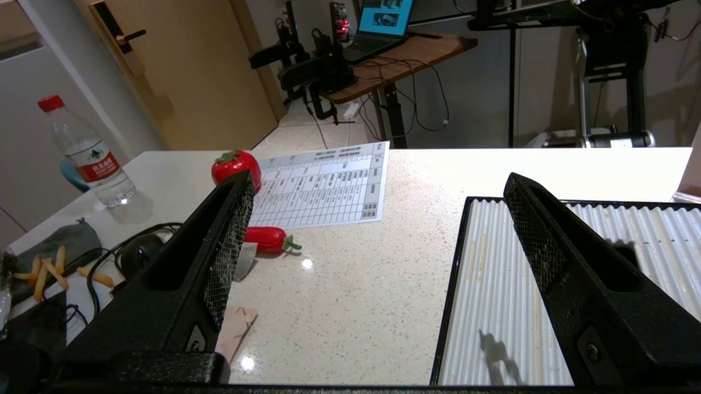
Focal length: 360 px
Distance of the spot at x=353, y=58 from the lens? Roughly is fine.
122 cm
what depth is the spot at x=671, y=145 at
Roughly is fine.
147 cm
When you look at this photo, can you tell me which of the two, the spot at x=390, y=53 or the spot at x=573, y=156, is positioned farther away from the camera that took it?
The spot at x=390, y=53
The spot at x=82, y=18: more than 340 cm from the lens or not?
No
